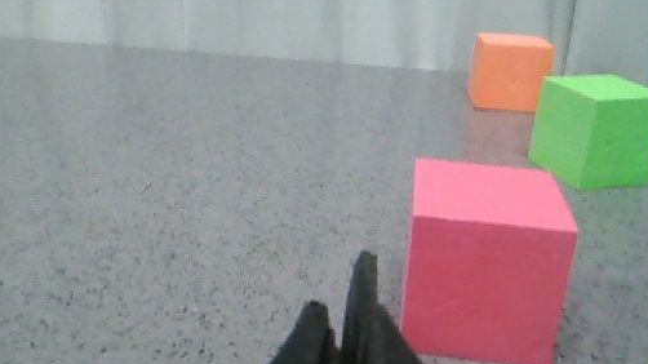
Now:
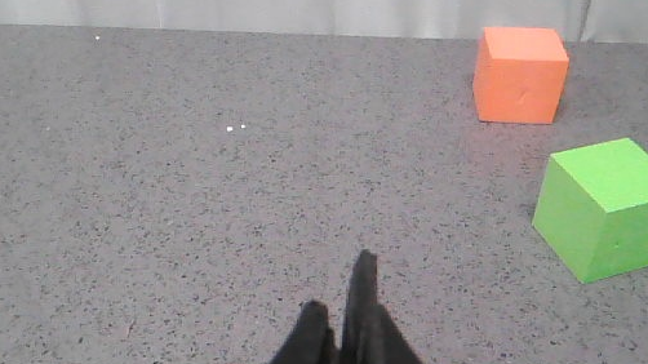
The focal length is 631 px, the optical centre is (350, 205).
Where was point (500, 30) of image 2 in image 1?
[492, 34]
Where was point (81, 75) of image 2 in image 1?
[110, 65]
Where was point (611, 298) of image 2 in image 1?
[605, 198]
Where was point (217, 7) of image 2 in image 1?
[238, 31]
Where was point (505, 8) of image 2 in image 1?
hidden
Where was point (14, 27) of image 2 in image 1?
[51, 41]
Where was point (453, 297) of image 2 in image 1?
hidden
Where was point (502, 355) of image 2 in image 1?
hidden
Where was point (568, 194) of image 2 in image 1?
[561, 105]
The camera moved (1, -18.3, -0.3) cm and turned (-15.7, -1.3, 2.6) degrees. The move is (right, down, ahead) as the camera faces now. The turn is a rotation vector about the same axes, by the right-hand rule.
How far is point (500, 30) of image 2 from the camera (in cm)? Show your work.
Same point in image 1: (492, 34)
Lens distortion: small
Corrected for the turn = (492, 34) rotated by (15.7, 1.3, -2.6) degrees = (513, -182)
Disparity in y = -182 - 30 = -212 px
Pixels from centre = -182 - 205 = -387 px
Depth = (focal length * move down - pixels from centre * move ahead) / disparity = (631 * (-18.3) - (-387) * (-0.3)) / (-212) = (-11547.3 - 116.1) / (-212) = -11663.4 / (-212) = 55.0 cm
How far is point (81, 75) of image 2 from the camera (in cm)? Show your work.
Same point in image 1: (110, 65)
Lens distortion: small
Corrected for the turn = (110, 65) rotated by (15.7, 1.3, -2.6) degrees = (91, -119)
Disparity in y = -119 - 75 = -194 px
Pixels from centre = -119 - 205 = -324 px
Depth = (focal length * move down - pixels from centre * move ahead) / disparity = (631 * (-18.3) - (-324) * (-0.3)) / (-194) = (-11547.3 - 97.2) / (-194) = -11644.5 / (-194) = 60.0 cm
